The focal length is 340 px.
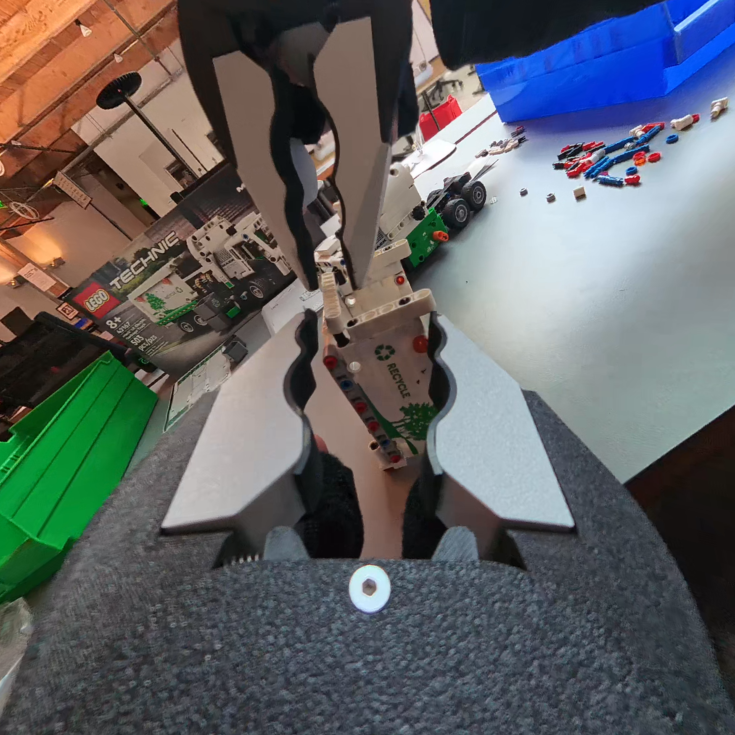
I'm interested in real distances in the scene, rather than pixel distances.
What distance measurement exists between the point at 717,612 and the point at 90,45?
757.2 cm

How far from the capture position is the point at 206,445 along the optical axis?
3.10 inches

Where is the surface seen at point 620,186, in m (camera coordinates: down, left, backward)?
(-0.146, -0.202, -0.258)

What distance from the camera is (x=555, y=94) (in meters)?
0.402

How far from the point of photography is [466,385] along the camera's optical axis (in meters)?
0.096

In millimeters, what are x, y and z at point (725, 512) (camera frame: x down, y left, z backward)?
(60, -150, -141)

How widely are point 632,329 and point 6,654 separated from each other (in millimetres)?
532

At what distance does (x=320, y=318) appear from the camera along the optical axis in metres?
0.416

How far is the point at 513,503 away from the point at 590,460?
2.3 cm

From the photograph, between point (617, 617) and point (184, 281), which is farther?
point (184, 281)

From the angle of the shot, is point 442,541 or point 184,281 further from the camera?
point 184,281

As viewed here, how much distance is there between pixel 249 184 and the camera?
15.3 centimetres

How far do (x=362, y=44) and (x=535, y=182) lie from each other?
11.36 inches

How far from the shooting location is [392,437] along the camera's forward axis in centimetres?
18.8

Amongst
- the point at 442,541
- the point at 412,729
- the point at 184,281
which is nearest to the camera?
the point at 412,729

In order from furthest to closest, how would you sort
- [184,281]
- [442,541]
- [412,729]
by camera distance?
[184,281] > [442,541] > [412,729]

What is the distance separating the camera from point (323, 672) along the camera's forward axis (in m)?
0.044

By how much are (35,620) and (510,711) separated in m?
0.476

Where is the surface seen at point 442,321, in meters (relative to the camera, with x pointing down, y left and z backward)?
(-0.018, -0.028, -0.126)

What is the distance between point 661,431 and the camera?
14.2 cm

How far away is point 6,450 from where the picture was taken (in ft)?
1.733

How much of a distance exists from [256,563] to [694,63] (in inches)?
20.04

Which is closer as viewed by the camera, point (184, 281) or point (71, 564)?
point (71, 564)
